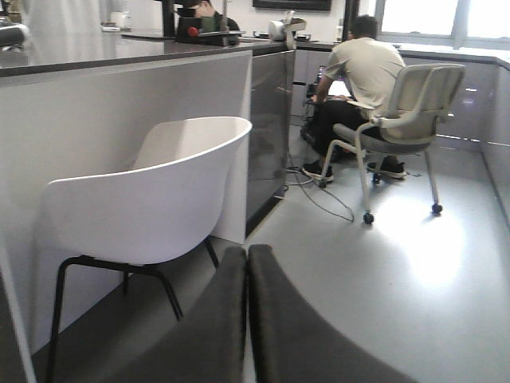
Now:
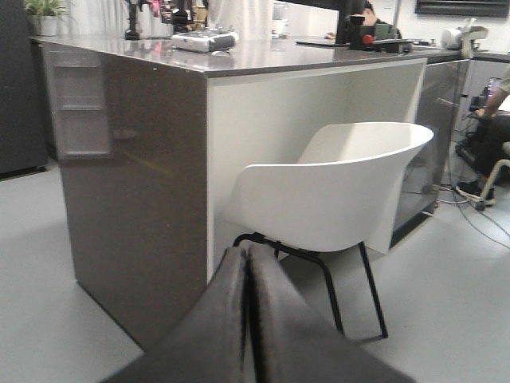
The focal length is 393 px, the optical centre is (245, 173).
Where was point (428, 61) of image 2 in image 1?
[254, 53]
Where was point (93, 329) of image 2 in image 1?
out of view
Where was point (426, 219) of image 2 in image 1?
[278, 203]
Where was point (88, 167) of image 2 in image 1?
out of view
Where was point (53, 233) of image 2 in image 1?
out of view
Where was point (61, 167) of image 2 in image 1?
out of view
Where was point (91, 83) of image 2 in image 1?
out of view
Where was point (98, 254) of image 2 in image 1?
out of view
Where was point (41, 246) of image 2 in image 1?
out of view
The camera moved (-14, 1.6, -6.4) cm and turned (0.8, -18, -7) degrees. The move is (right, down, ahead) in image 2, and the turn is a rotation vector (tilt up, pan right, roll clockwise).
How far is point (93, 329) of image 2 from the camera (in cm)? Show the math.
Match in image 1: out of view, so can't triangulate
Depth: about 135.1 cm
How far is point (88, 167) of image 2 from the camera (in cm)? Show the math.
Match in image 1: out of view, so can't triangulate
Depth: about 124.6 cm
